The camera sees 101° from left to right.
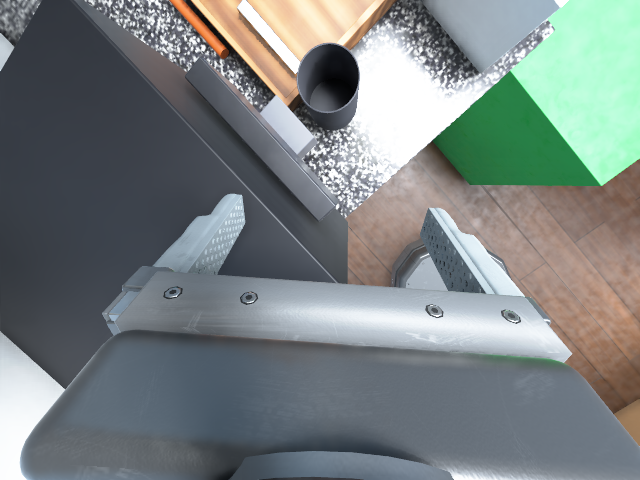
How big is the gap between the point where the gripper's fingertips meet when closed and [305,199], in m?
0.09

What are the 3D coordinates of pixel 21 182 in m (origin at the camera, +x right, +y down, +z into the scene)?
(-0.225, -0.043, 0.198)

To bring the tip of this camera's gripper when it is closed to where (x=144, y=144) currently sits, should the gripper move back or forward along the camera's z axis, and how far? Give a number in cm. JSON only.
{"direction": "forward", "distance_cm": 2.0}

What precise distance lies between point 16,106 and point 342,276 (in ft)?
0.87

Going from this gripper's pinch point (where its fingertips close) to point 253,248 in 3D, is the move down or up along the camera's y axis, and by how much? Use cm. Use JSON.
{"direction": "down", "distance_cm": 2.1}

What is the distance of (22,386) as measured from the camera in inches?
8.59

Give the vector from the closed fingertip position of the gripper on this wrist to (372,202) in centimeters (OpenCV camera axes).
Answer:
(27.4, -18.7, 125.3)

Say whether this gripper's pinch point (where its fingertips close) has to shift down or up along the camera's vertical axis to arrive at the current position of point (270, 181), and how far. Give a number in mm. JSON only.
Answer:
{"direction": "up", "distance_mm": 39}

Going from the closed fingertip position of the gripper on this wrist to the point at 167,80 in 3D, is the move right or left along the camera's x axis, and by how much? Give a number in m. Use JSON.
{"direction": "left", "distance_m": 0.130}

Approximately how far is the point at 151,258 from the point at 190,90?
16.4cm

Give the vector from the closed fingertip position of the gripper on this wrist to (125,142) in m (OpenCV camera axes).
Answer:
(-0.144, -0.053, 0.021)

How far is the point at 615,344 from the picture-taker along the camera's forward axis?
1.44 meters

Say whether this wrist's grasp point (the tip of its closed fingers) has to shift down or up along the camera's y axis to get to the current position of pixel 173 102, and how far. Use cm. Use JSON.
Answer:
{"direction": "up", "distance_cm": 8.0}

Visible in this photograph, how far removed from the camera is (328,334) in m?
0.06

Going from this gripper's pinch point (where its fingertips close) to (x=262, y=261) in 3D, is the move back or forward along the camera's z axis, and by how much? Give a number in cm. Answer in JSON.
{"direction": "forward", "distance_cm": 2.8}

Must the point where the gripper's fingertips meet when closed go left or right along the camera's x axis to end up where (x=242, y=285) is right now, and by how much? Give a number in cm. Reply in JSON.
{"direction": "left", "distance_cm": 3.1}

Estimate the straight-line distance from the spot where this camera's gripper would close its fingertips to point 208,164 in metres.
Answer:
0.09

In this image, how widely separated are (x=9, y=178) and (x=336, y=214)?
38.1 cm

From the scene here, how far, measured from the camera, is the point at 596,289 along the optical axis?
138.9 cm

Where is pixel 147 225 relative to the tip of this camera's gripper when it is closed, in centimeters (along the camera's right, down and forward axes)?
(-13.6, 0.5, 3.2)
